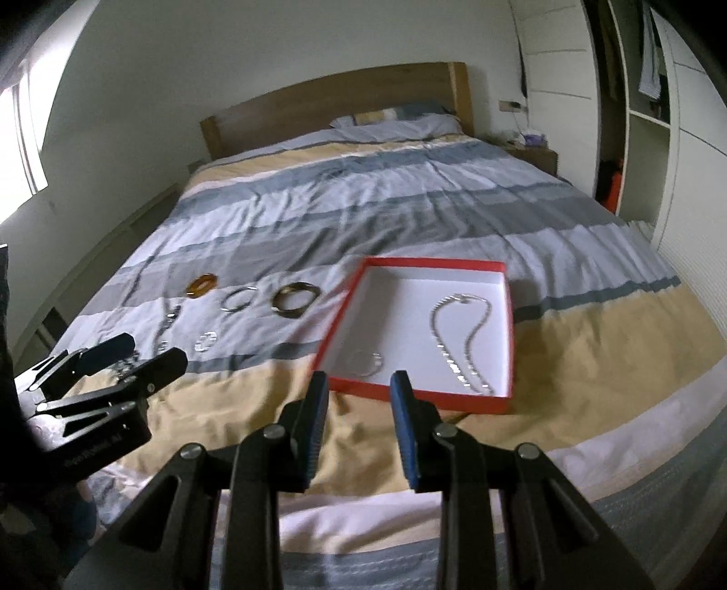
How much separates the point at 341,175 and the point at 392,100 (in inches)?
39.09

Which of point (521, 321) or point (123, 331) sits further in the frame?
point (123, 331)

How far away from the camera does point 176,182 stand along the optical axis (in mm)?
1769

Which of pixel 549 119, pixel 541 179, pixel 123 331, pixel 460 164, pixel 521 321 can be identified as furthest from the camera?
pixel 549 119

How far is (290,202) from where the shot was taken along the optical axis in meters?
0.809

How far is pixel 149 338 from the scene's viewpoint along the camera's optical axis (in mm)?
430

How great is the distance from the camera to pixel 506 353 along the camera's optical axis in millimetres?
284

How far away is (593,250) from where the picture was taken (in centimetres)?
36.3

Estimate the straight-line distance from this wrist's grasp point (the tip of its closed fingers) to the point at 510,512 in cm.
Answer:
8.9

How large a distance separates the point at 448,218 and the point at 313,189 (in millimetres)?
513

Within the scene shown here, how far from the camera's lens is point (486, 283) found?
370 millimetres

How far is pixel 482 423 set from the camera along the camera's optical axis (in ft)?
0.769

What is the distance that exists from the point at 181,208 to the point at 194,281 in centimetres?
92.8

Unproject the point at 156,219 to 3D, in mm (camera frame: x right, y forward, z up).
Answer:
(-1512, 1595, 641)

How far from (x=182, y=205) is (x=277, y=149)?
61.5 cm

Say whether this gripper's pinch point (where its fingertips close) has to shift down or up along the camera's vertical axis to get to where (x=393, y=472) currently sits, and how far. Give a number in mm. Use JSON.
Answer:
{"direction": "down", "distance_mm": 117}

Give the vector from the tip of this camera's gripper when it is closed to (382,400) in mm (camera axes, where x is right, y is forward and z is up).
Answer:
(22, 147, -61)

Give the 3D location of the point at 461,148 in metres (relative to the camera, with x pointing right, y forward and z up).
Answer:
(0.445, 1.023, 0.690)

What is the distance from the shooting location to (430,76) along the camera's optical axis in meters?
1.286

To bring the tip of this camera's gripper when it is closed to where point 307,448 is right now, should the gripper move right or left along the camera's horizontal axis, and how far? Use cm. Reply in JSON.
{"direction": "left", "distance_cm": 1.7}

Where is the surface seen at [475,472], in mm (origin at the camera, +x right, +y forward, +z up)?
(32, 61, -45)

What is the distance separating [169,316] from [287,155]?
1177 millimetres

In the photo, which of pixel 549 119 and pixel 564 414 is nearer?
pixel 564 414

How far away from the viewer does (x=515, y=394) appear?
0.808 ft

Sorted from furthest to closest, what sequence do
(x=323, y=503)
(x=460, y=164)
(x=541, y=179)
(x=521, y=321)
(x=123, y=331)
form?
(x=460, y=164)
(x=541, y=179)
(x=123, y=331)
(x=521, y=321)
(x=323, y=503)

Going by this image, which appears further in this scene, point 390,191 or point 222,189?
point 222,189

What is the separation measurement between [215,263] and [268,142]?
1439mm
